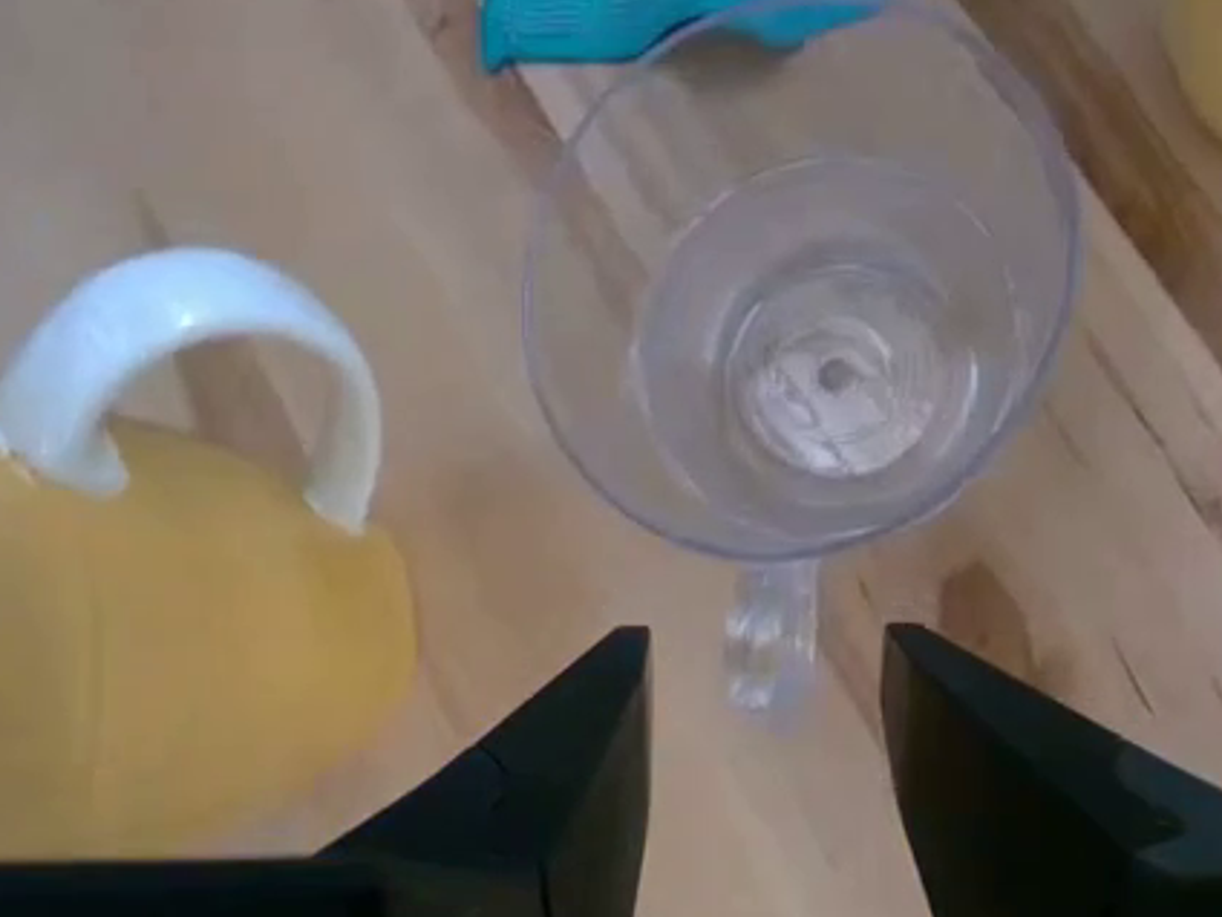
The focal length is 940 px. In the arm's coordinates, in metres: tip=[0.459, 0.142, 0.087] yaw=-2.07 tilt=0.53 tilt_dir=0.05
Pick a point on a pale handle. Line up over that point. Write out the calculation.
Pale handle: pixel (770, 632)
Going straight down, the gripper lands at: (870, 628)
Error right in the image ≈ -0.020 m
Error up in the image ≈ -0.001 m
Image right, in the arm's axes = (cos(yaw), sin(yaw)) = (cos(-2.07), sin(-2.07)) = (-0.479, -0.878)
Image up, in the arm's axes = (-sin(yaw), cos(yaw)) = (0.878, -0.479)
Move = error right * image right + error up * image up = -0.020 * (-0.479, -0.878) + (-0.001) * (0.878, -0.479) = (0.009, 0.018) m
New position = tip + move = (0.459, 0.142) + (0.009, 0.018) = (0.468, 0.160) m
Length of the move = sqrt(0.009^2 + 0.018^2) = 0.02012 m
Already lined up (within 0.02 m)? 0.02012 >= 0.02, so no
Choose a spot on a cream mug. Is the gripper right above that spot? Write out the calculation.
Cream mug: pixel (85, 630)
Going straight down, the gripper lands at: (870, 628)
Error right in the image ≈ -0.093 m
Error up in the image ≈ 0.003 m
Image right, in the arm's axes = (cos(yaw), sin(yaw)) = (cos(-2.07), sin(-2.07)) = (-0.479, -0.878)
Image up, in the arm's axes = (-sin(yaw), cos(yaw)) = (0.878, -0.479)
Move = error right * image right + error up * image up = -0.093 * (-0.479, -0.878) + 0.003 * (0.878, -0.479) = (0.047, 0.080) m
New position = tip + move = (0.459, 0.142) + (0.047, 0.080) = (0.506, 0.222) m
Length of the move = sqrt(0.047^2 + 0.080^2) = 0.093 m
Lined up (within 0.02 m)? 0.093 >= 0.02, so no
